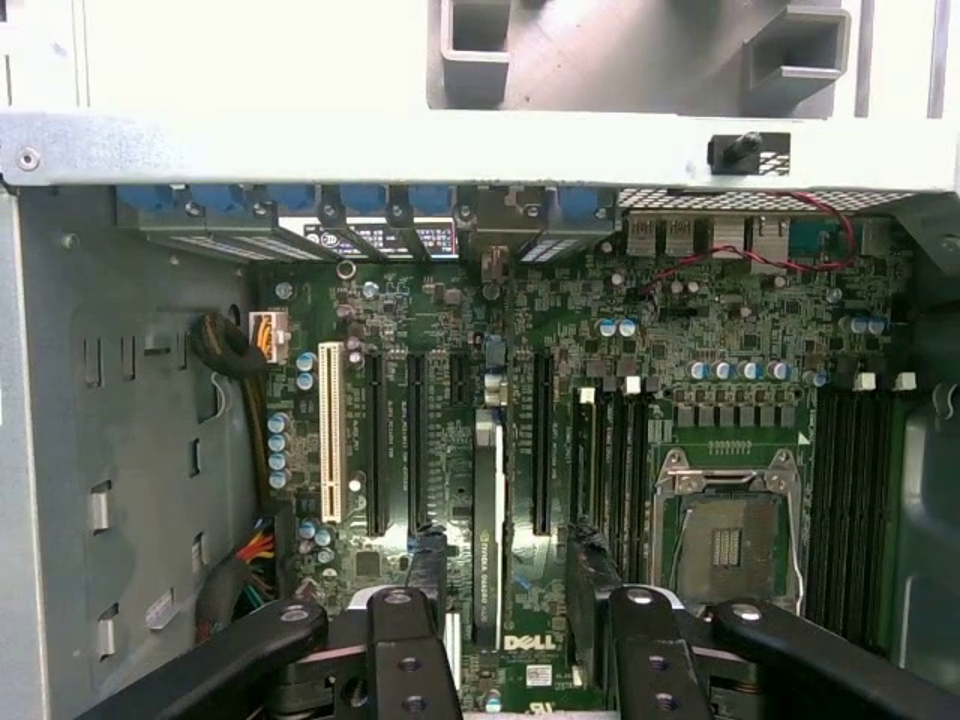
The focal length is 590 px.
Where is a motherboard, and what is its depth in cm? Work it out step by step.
Position in the image: (624, 396)
Edge pixels: (291, 503), (819, 440)
Span in the image = √((819 − 291)² + (503 − 440)²) = 532 px
True span ≈ 26.8 cm
Distance = focal length × true span / span in the image = 590 × 26.8 / 532 = 29.7 cm
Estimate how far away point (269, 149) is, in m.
0.135
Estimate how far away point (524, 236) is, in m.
0.187
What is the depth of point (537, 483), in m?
0.294
